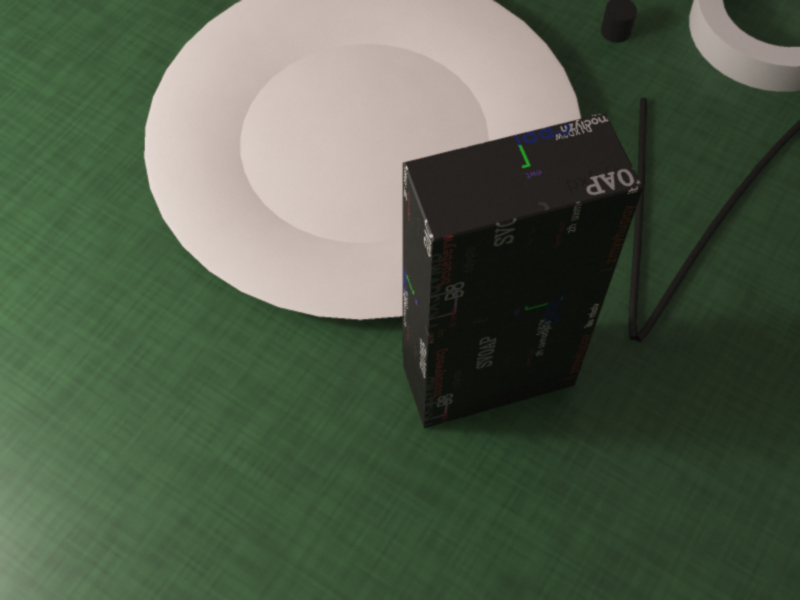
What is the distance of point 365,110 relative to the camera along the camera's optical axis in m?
0.664

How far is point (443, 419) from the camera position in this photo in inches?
22.06

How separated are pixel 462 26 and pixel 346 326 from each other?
8.96 inches

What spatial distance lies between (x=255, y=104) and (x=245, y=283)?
0.138 metres

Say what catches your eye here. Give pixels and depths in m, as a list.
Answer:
- cap (618,20): 0.679 m

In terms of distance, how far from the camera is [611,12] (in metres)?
0.682

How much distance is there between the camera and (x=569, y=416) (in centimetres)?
56.7

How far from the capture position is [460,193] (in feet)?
1.342

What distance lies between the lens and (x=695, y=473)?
0.551 metres

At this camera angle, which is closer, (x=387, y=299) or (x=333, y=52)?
(x=387, y=299)

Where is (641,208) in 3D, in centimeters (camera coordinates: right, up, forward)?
(14.4, 5.5, 62.7)

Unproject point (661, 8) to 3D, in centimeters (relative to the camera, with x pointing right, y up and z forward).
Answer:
(17.7, 19.8, 71.1)

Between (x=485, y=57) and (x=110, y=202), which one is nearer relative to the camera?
(x=110, y=202)

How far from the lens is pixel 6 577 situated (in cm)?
52.6

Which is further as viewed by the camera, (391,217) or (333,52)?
(333,52)

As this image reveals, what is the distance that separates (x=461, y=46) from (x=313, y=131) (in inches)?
4.52

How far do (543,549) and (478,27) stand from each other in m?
0.343

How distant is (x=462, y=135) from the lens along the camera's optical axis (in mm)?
654
